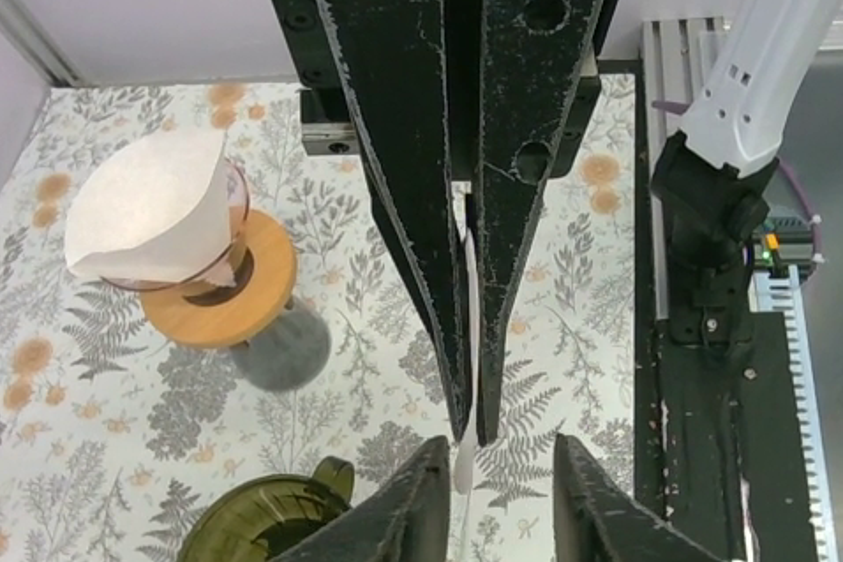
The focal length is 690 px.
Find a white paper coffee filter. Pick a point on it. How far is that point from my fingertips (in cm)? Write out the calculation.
Where the fingertips would meet: pixel (498, 454), depth ≈ 14.9 cm
White paper coffee filter: pixel (147, 219), depth ≈ 42.0 cm
Ahead = object depth - fingertip depth = 42.0 - 14.9 = 27.1 cm
Right of the fingertips ≈ -21.9 cm
Down from the fingertips ≈ -10.8 cm
Distance = sqrt(ahead^2 + right^2 + down^2) = sqrt(27.1^2 + (-21.9)^2 + (-10.8)^2) = 36.5 cm
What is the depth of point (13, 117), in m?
0.809
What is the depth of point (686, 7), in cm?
77.2
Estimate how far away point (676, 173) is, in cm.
53.2
